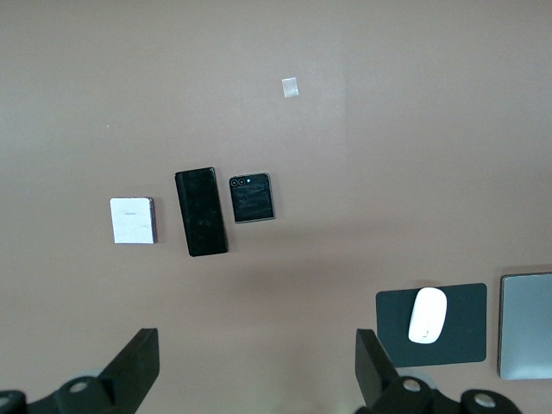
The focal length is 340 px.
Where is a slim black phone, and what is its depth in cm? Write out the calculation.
Location: (196, 185)
Edges: (194, 170), (208, 254)
Span in pixels = √((208 - 194)² + (254 - 170)²) = 85 px
True span ≈ 15.5 cm
Depth = focal length · true span / span in pixels = 340 · 15.5 / 85 = 62.0 cm
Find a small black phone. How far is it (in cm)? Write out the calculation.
Location: (250, 190)
Edges: (249, 175), (254, 220)
Span in pixels = √((254 - 249)² + (220 - 175)²) = 45 px
True span ≈ 8.1 cm
Depth = focal length · true span / span in pixels = 340 · 8.1 / 45 = 61.2 cm
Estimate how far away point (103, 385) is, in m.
0.108
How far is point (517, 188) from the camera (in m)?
0.585
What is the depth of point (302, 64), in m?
0.559
